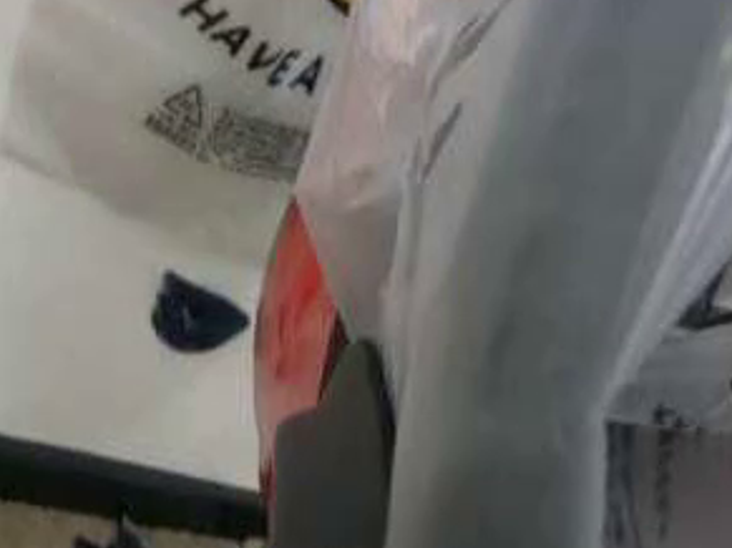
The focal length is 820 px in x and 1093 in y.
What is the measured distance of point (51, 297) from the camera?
1.612 ft

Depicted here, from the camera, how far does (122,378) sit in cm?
54.5

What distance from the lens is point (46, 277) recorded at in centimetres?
48.0

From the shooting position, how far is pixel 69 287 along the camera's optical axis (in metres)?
0.49

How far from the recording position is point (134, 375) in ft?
1.80

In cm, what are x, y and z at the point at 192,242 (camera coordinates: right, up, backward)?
(-10.4, 1.3, -48.8)

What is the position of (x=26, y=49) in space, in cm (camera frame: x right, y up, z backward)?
(-16.5, 8.1, -39.6)

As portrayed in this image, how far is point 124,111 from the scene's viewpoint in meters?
0.42

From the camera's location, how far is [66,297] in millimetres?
494

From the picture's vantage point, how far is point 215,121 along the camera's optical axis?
0.43 metres

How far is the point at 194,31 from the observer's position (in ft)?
1.32
